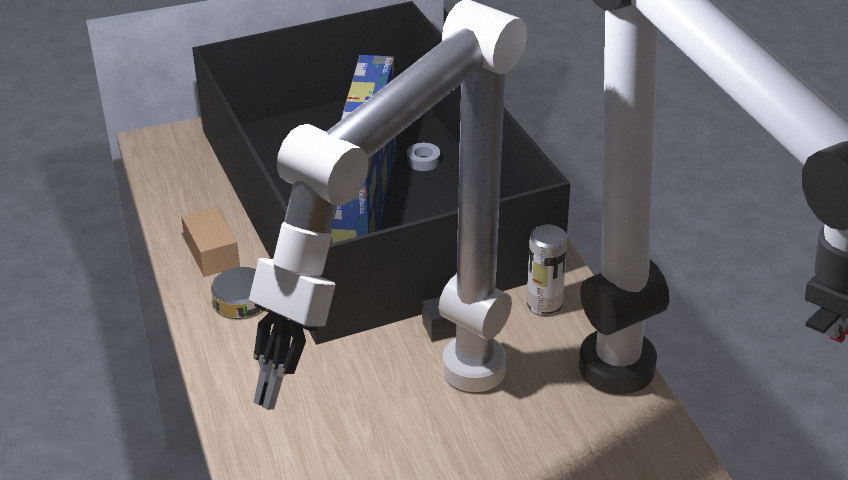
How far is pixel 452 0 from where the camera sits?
4.63 metres

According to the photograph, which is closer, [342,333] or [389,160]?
[342,333]

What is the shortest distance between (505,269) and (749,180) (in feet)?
6.45

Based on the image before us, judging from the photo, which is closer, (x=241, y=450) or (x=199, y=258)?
(x=241, y=450)

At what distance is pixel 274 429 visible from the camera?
5.921 ft

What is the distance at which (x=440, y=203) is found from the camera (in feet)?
7.19

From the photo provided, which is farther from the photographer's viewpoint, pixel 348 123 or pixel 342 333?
pixel 342 333

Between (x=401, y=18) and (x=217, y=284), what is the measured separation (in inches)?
26.11

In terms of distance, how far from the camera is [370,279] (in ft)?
6.24

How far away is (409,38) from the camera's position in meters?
2.42

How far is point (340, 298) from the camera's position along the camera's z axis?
6.236 ft

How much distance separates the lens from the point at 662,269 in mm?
3483

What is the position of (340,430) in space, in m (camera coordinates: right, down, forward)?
(-0.112, 0.255, 1.802)

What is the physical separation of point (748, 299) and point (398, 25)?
4.649 ft

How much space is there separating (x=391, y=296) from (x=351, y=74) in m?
0.61

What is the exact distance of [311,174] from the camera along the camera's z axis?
4.686 feet

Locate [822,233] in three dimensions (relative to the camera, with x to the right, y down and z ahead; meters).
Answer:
(0.404, -0.007, 1.368)

